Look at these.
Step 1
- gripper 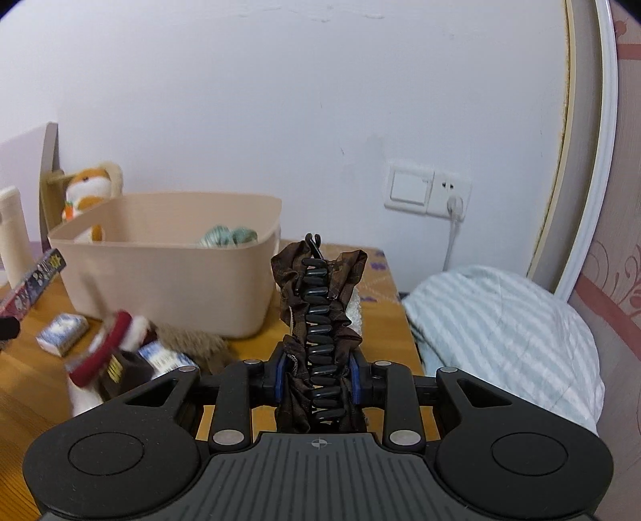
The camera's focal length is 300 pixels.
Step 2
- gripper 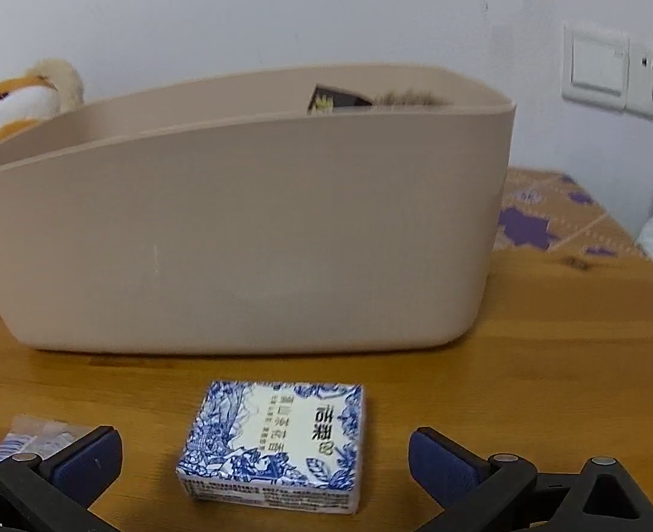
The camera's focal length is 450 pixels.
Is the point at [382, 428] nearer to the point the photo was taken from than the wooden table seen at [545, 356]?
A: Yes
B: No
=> A: Yes
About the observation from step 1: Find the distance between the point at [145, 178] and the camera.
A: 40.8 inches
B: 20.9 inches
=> B: 20.9 inches
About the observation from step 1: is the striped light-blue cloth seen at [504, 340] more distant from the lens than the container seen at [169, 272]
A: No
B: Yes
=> B: Yes
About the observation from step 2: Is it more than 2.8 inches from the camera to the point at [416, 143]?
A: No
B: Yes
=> B: Yes
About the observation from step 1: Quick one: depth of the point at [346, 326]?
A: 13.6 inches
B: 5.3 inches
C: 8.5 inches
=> B: 5.3 inches
